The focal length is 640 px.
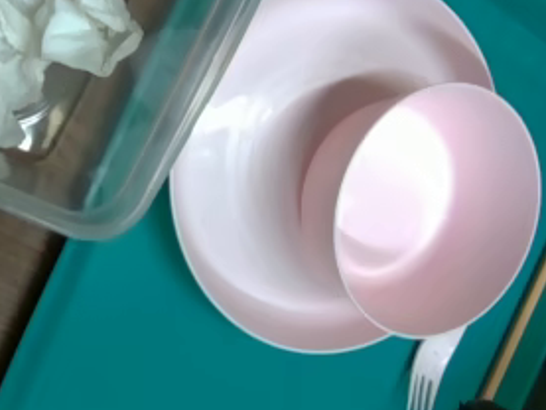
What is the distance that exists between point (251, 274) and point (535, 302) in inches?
7.78

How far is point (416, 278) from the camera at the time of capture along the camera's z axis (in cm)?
36.2

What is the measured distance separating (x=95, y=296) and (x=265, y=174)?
0.333ft

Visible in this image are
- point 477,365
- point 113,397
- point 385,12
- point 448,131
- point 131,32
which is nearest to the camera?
point 131,32

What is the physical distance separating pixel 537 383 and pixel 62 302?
320mm

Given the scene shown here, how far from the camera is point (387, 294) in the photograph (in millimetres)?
355

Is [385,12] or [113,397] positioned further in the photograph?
[385,12]

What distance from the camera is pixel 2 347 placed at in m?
0.275

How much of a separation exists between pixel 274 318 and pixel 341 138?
0.095 metres

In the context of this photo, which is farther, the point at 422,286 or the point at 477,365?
the point at 477,365

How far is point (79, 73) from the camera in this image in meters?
0.265

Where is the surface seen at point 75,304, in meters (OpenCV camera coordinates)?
(-0.092, 0.047, 0.288)

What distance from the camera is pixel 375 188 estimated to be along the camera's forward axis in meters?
0.353

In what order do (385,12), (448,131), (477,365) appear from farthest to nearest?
(477,365), (448,131), (385,12)

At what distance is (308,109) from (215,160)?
0.055 meters

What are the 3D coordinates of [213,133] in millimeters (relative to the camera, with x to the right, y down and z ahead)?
(-28, -34, 301)

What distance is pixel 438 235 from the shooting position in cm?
37.0

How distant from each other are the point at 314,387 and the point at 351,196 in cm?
10.7

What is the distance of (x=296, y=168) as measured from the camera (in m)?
0.328

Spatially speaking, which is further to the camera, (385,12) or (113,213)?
(385,12)

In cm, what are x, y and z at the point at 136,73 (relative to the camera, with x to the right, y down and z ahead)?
(-5.4, -5.2, 24.9)

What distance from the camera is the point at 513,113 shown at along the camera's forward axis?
1.078 ft

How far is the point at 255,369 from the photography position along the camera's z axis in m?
0.342
